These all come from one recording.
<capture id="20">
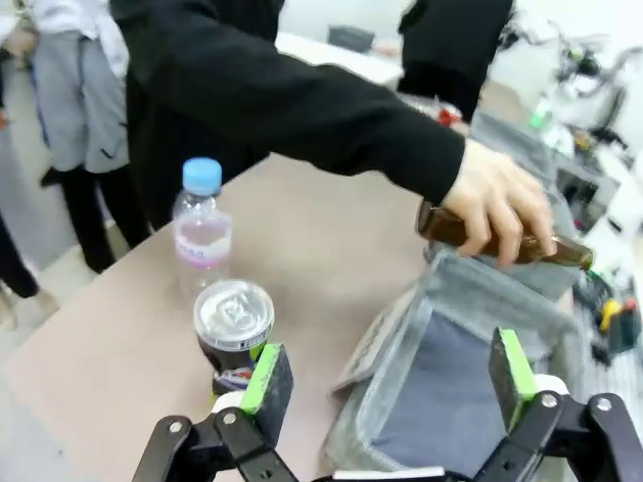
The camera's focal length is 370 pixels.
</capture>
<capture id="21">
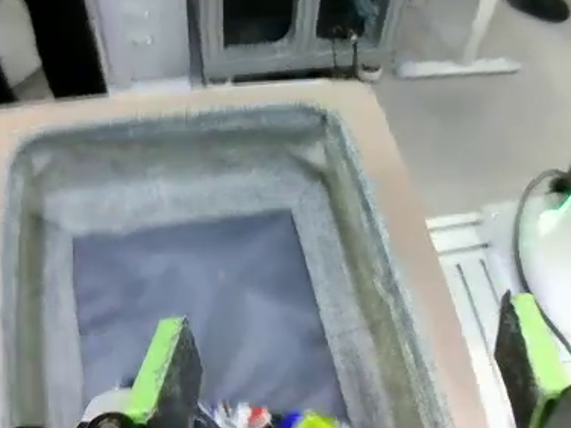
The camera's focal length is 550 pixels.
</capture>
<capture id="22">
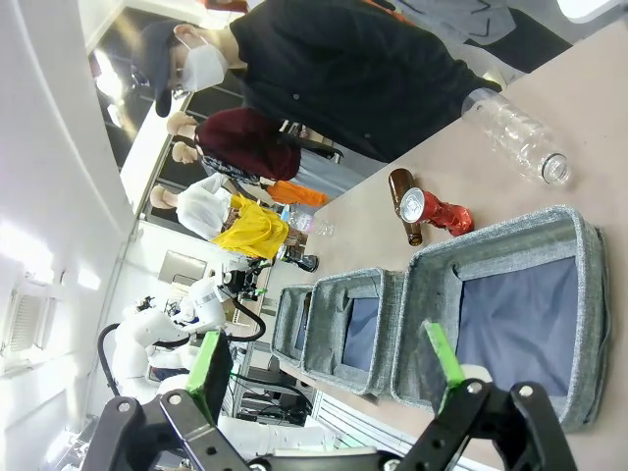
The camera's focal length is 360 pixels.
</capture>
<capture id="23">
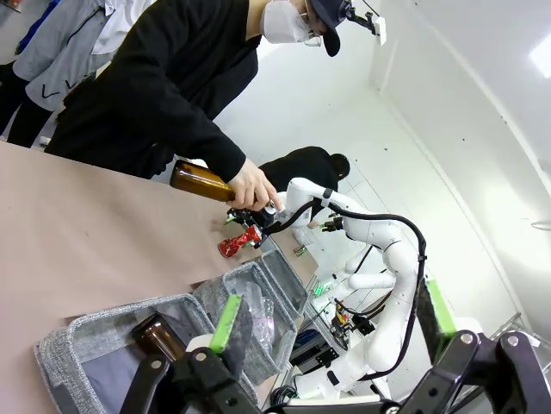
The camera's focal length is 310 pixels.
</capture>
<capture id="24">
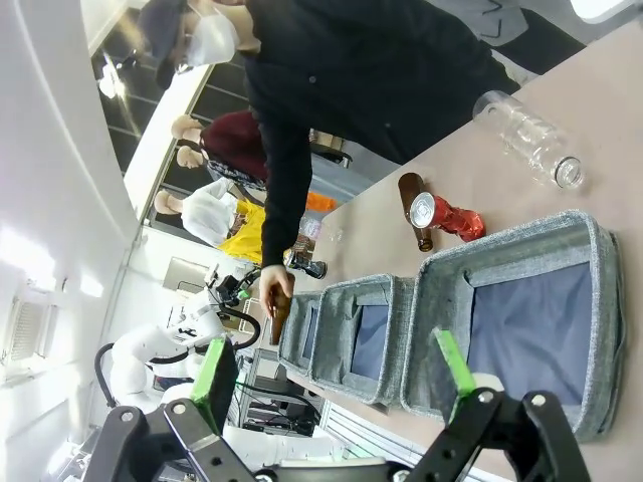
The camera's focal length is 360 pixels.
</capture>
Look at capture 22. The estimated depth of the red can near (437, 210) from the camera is 49.1 cm.
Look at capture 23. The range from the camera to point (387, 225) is 90.2 cm.
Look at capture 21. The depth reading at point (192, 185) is 39.1 cm.
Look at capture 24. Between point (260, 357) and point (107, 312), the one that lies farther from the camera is point (107, 312).
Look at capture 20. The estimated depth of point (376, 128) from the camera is 28.4 cm.
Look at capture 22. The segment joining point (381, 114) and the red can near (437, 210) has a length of 40.2 cm.
